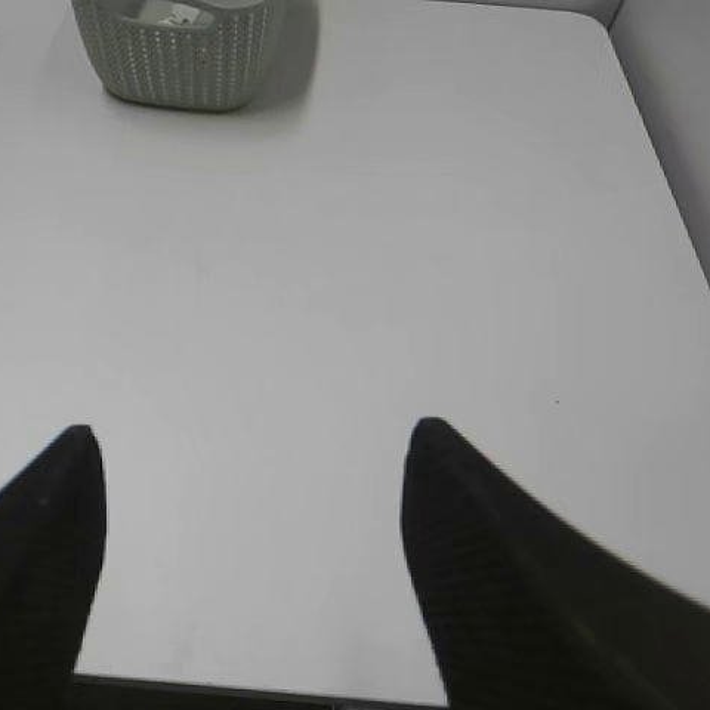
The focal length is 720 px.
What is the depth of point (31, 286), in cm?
43.3
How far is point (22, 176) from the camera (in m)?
0.493
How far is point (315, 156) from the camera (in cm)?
51.7
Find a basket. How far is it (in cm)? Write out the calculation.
Location: (191, 67)
Edges: (88, 56), (278, 56)
Size in the image = 278 - 88 = 190 px
Physical size ≈ 13.7 cm
Depth = focal length × physical size / size in the image = 720 × 13.7 / 190 = 51.9 cm
